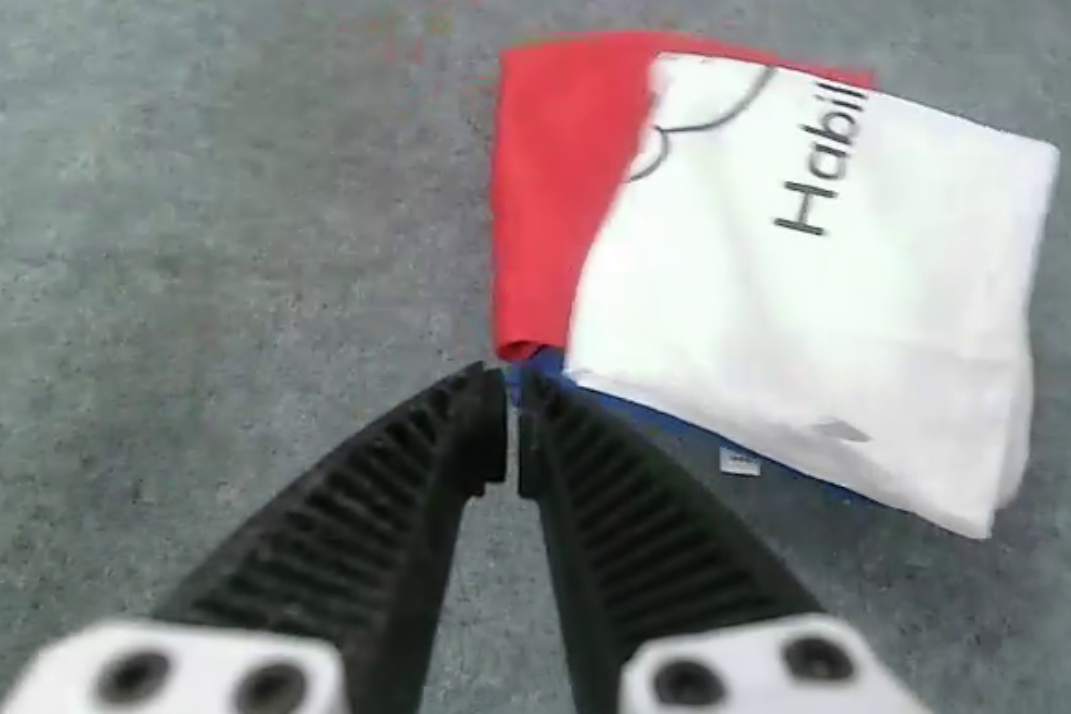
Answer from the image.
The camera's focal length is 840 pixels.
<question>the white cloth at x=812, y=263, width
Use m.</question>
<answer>0.150m</answer>
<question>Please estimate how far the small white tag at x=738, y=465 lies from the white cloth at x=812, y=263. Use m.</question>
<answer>0.094m</answer>
